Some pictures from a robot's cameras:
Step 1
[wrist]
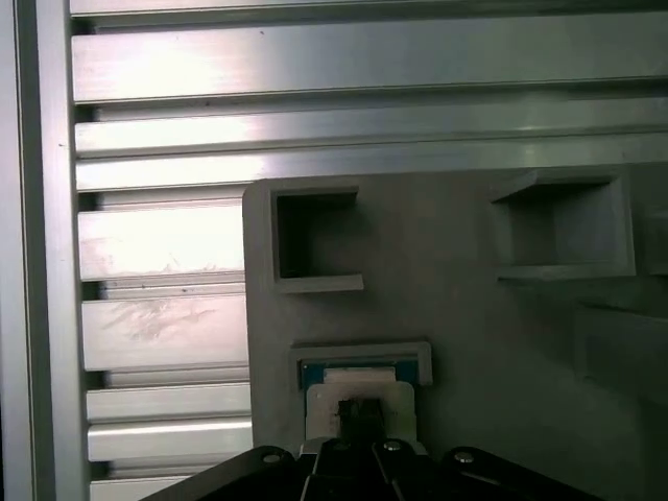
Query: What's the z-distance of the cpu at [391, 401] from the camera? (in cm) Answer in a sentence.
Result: Looking through the camera, the cpu at [391, 401] is about 16.3 centimeters away.
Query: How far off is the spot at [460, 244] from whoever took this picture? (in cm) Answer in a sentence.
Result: Measured from the camera, the spot at [460, 244] is 17.9 centimeters away.
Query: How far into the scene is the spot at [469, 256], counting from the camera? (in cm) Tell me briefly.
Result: The camera depth at the spot at [469, 256] is 17.9 centimeters.
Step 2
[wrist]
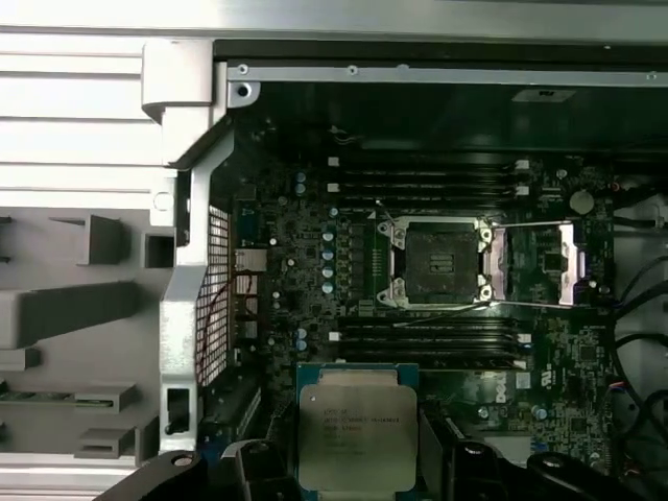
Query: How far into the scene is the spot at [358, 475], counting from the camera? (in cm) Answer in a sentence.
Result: Seen from the camera, the spot at [358, 475] lies at a depth of 14.8 centimeters.
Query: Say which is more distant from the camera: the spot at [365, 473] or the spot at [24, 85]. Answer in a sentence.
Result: Between the spot at [24, 85] and the spot at [365, 473], the one that lies farther from the camera is the spot at [24, 85].
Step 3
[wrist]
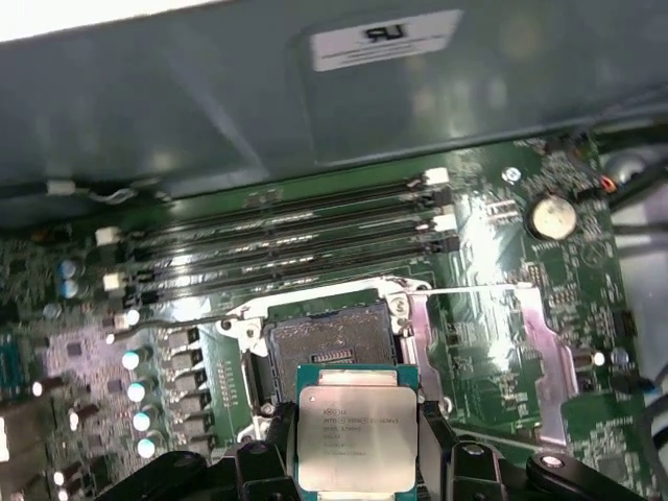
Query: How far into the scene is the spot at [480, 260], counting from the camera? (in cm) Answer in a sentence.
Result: The spot at [480, 260] has a depth from the camera of 19.7 centimeters.
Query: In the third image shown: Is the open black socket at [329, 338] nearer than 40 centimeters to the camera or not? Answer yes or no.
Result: yes
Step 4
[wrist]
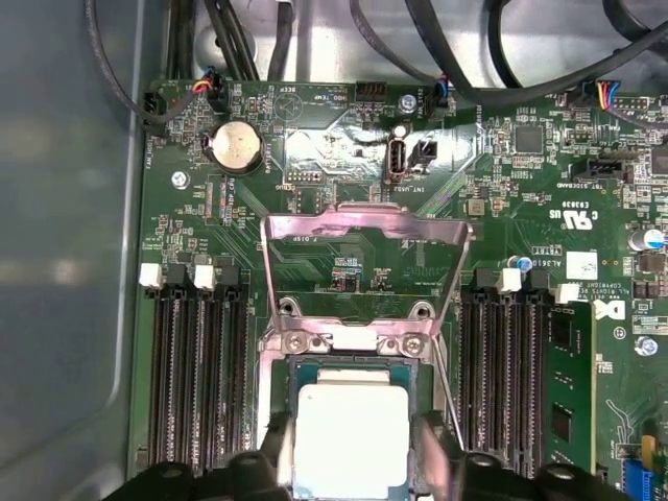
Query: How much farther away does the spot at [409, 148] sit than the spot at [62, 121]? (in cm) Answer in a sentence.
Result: The camera's distance to the spot at [409, 148] is greater than its distance to the spot at [62, 121] by 4.8 centimeters.
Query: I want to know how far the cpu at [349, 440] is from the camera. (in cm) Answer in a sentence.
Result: In this image, the depth of the cpu at [349, 440] is roughly 15.8 centimeters.
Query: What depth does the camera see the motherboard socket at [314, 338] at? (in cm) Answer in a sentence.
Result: The z-distance from the camera to the motherboard socket at [314, 338] is 16.5 centimeters.
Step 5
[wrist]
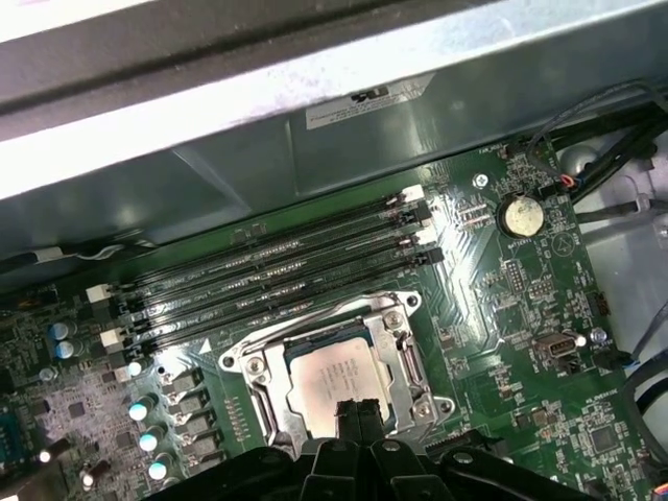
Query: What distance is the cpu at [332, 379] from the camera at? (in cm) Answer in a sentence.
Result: From where the picture was taken, the cpu at [332, 379] is about 19.5 centimeters away.
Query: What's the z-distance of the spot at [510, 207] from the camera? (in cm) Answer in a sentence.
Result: In camera coordinates, the spot at [510, 207] has a depth of 20.4 centimeters.
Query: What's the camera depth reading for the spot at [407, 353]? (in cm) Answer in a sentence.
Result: By my estimate, the spot at [407, 353] is 19.9 centimeters from the camera.
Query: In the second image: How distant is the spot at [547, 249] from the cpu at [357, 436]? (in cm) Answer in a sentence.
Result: A string stretched from the cpu at [357, 436] to the spot at [547, 249] would measure 26.0 centimeters.
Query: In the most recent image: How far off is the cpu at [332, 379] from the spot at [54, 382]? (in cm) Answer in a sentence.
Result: The direct distance between the spot at [54, 382] and the cpu at [332, 379] works out to 13.1 centimeters.
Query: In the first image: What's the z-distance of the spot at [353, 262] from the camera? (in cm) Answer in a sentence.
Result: The estimated depth of the spot at [353, 262] from the camera is 17.9 centimeters.
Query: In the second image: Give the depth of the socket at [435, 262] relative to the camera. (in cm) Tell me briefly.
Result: The depth of the socket at [435, 262] is 33.4 centimeters.
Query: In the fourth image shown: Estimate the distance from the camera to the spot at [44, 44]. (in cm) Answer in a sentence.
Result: Looking through the camera, the spot at [44, 44] is about 11.8 centimeters away.
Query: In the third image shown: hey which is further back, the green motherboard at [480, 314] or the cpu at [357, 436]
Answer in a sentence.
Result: Of the green motherboard at [480, 314] and the cpu at [357, 436], the one sitting further away is the green motherboard.
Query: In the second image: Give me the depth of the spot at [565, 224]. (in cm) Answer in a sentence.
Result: Measured from the camera, the spot at [565, 224] is 28.5 centimeters away.
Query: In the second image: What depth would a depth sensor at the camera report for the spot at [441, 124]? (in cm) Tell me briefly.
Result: The spot at [441, 124] is at a depth of 26.7 centimeters.
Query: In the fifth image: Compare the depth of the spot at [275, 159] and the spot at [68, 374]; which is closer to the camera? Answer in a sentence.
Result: Of the spot at [275, 159] and the spot at [68, 374], the one in front from the camera's view is the spot at [275, 159].
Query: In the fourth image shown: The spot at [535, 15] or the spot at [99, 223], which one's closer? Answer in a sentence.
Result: Comparing the spot at [99, 223] with the spot at [535, 15], the nearer to the camera is the spot at [99, 223].
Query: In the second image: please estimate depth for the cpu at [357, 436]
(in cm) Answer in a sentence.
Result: The camera's distance to the cpu at [357, 436] comes out to 14.9 centimeters.
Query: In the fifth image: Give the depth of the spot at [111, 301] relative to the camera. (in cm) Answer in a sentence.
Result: The camera sees the spot at [111, 301] at a depth of 18.2 centimeters.
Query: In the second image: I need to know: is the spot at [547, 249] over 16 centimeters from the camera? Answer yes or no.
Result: yes
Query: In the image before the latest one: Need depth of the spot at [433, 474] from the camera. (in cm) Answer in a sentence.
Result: Seen from the camera, the spot at [433, 474] lies at a depth of 12.4 centimeters.
